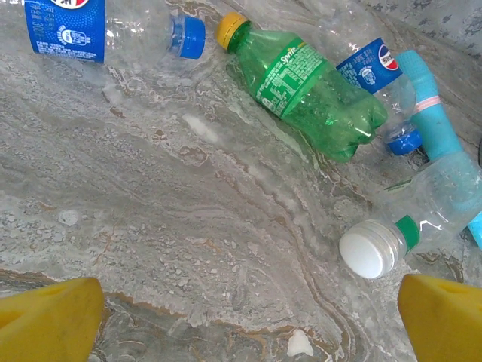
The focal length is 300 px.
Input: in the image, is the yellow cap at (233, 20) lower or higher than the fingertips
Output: higher
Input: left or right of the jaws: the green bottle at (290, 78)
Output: right
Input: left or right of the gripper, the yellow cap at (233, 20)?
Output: left
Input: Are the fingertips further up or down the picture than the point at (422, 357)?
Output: up
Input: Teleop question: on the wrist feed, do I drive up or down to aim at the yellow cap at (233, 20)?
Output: up
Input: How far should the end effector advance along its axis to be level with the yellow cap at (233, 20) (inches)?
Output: 8
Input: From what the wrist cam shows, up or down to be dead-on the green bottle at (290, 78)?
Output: up
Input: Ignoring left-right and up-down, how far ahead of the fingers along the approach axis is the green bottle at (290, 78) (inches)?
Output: 7
